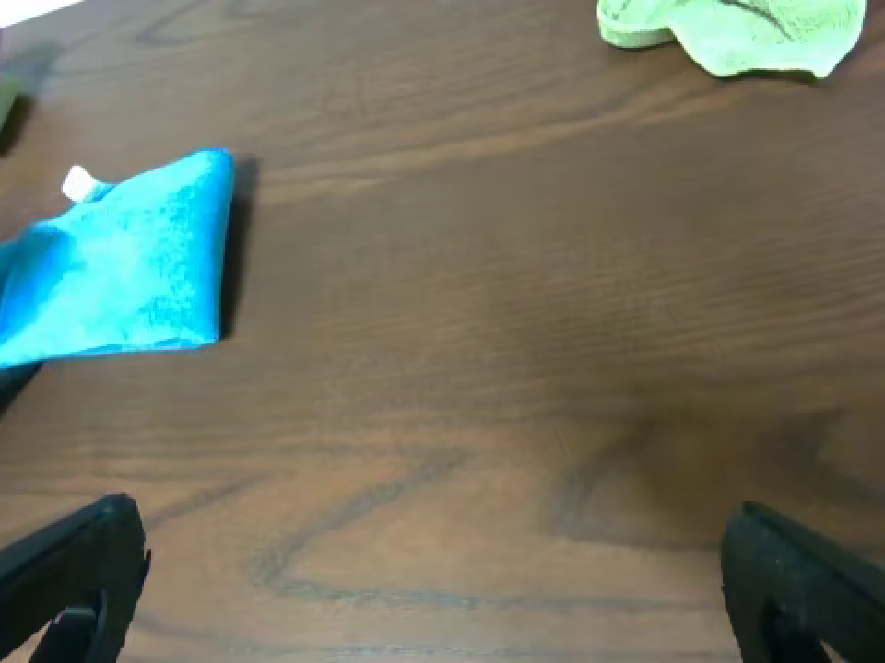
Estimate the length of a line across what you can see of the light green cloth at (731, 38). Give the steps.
Real size ≈ 13.1 cm
Endpoints: (603, 38), (856, 38)
Size in the image = 856 - 603 = 253 px
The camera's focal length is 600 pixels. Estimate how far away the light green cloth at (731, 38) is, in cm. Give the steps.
Distance = focal length * real size / size in the image = 600 * 13.1 / 253 = 31.1 cm
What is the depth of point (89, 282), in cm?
34.5
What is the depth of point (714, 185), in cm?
30.9
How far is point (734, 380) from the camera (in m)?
0.261
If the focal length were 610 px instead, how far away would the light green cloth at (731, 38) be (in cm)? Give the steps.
Distance = focal length * real size / size in the image = 610 * 13.1 / 253 = 31.6 cm
